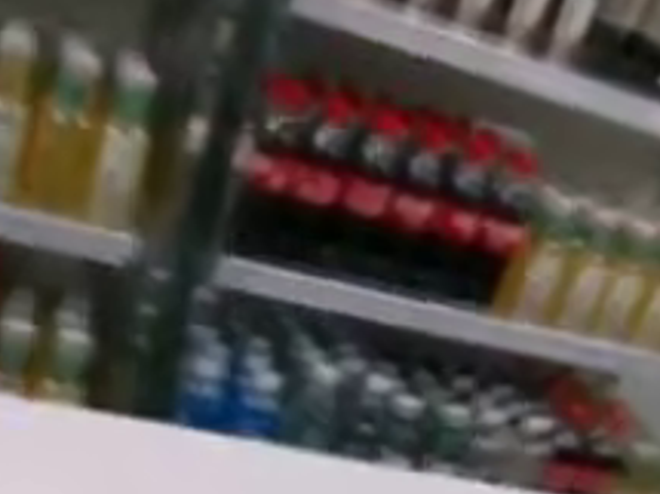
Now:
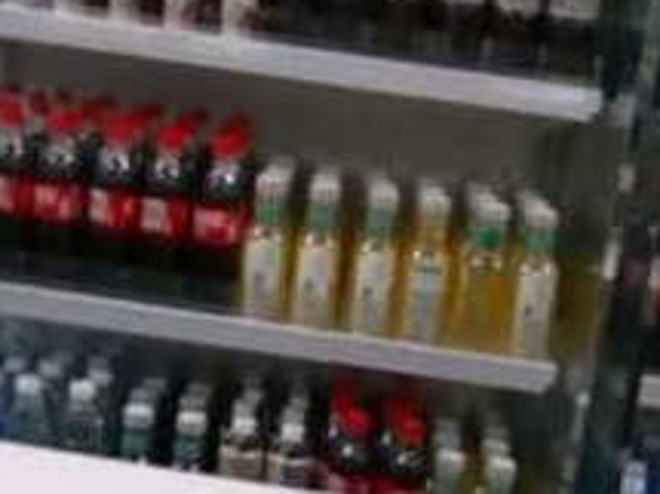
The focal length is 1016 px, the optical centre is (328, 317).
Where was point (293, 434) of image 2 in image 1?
out of view
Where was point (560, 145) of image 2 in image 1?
[170, 7]
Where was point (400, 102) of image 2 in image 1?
out of view
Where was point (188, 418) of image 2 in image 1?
out of view
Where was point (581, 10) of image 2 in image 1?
out of view
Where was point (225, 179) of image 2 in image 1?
out of view
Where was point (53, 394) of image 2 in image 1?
out of view
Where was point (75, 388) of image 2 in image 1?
out of view
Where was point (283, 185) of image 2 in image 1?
out of view
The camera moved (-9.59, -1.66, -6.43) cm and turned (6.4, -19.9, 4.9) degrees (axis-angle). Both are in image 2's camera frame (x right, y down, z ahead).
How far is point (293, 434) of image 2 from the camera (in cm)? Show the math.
Same point in image 1: out of view, so can't triangulate
Depth: about 139.4 cm
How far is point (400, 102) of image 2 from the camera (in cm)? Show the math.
Same point in image 1: out of view, so can't triangulate
Depth: about 159.5 cm
